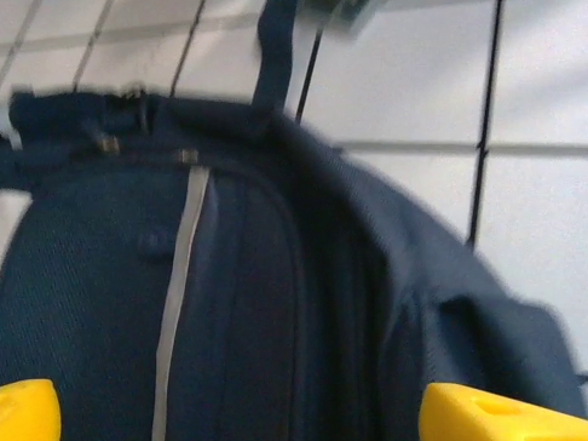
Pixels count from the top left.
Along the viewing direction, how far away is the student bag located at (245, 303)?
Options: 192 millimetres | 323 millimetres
192 millimetres

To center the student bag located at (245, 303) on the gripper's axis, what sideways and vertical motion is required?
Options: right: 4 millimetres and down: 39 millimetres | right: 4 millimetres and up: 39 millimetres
right: 4 millimetres and down: 39 millimetres

